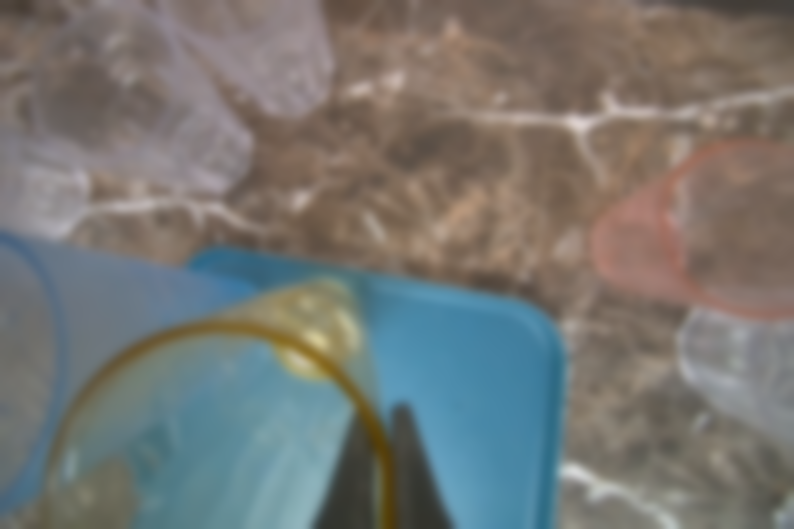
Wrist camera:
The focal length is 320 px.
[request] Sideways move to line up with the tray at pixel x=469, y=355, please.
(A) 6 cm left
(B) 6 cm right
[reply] B
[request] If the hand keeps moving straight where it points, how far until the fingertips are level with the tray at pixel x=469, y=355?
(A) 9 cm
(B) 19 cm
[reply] A
